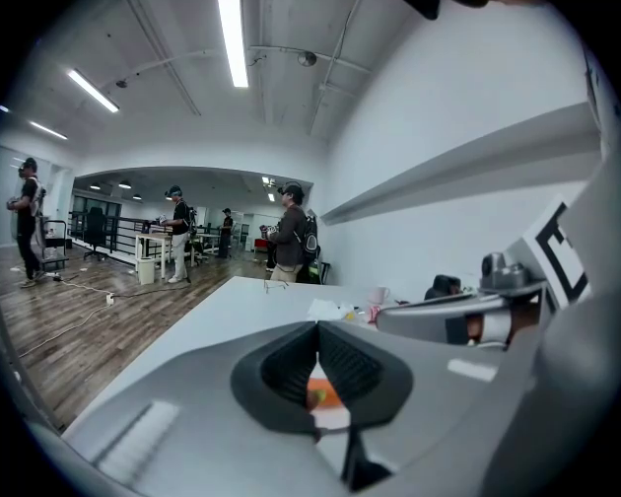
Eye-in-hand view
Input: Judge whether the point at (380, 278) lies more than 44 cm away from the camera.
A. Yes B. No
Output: A.
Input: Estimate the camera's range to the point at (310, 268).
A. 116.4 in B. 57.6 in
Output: B.
